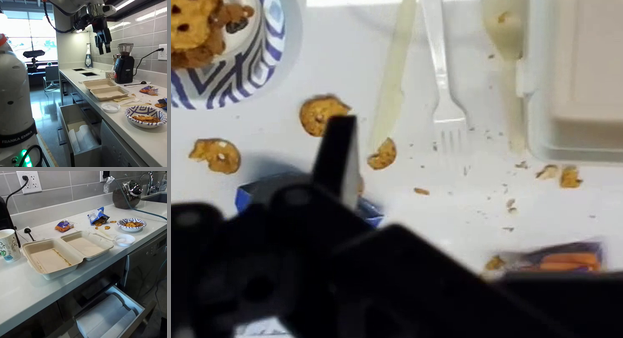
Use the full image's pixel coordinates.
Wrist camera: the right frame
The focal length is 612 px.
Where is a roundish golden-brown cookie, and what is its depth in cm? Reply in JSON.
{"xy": [217, 156], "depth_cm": 52.1}
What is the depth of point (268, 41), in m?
0.420
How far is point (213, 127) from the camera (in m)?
0.510
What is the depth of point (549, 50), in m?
0.434
